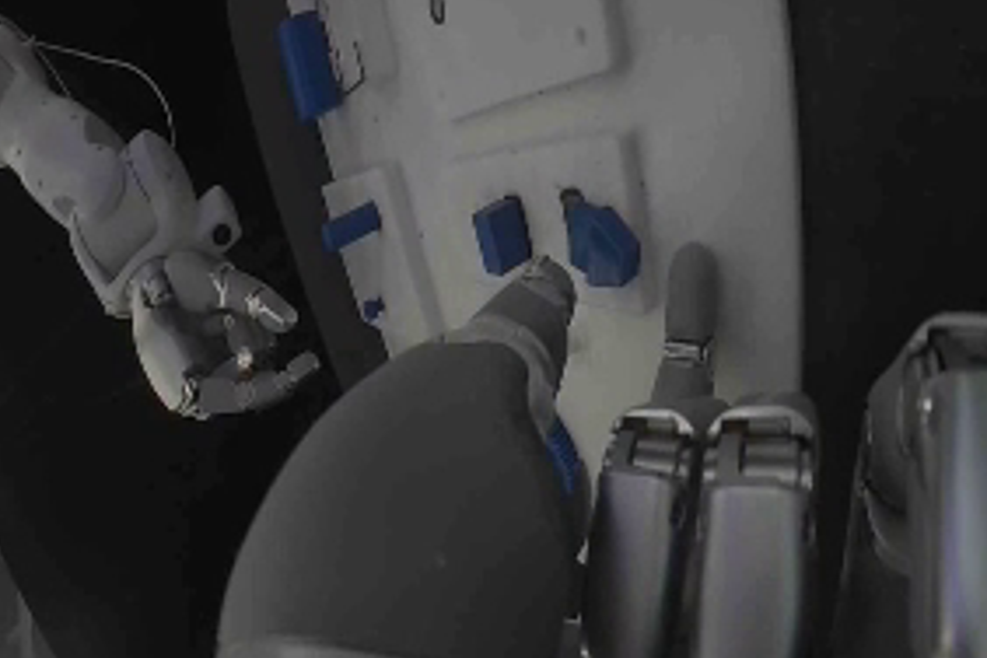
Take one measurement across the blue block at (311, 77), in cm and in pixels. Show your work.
Actual size: about 6.0 cm
Endpoints: (295, 15), (321, 113)
Size in pixels = sqrt((321 - 295)^2 + (113 - 15)^2) = 101 px
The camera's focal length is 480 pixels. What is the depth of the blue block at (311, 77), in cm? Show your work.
Depth = focal length * actual size / size in pixels = 480 * 6.0 / 101 = 28.5 cm
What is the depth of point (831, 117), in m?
0.106
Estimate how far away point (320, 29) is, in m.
0.265
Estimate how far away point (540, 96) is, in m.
0.167
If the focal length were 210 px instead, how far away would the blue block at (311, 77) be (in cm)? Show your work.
Depth = focal length * actual size / size in pixels = 210 * 6.0 / 101 = 12.5 cm
